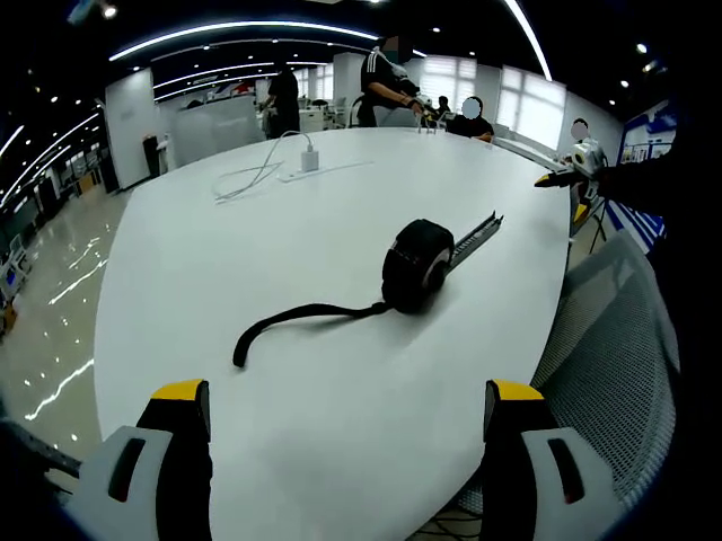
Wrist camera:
Could you check if the spot at pixel (x=361, y=228) is closer to the camera than 60 cm?
yep

What's the z-distance of the tape measure located at (x=417, y=263) from the camera, in centimeters? Number only.
20.6

From this vantage point, how far off is the spot at pixel (x=539, y=202), in centimeters? Number only.
58.9

